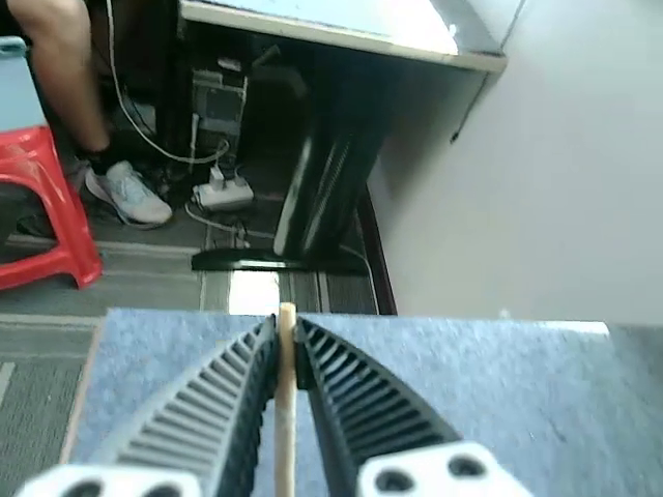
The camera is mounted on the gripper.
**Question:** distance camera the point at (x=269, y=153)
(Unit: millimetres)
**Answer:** Roughly 1483 mm

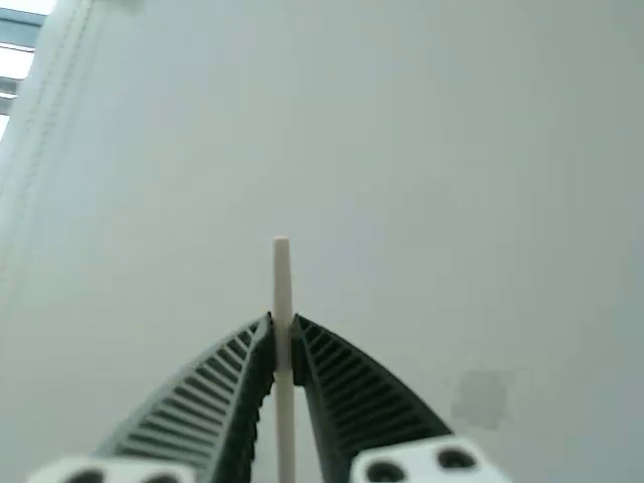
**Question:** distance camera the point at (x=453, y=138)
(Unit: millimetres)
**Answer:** Roughly 568 mm

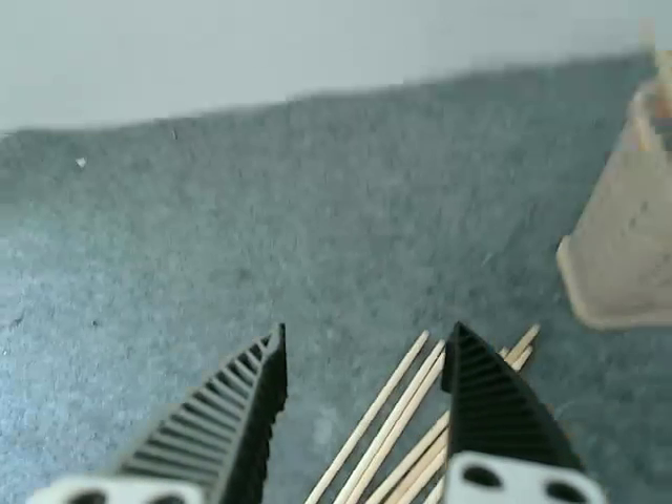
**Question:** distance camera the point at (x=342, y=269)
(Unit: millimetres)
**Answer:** Roughly 349 mm

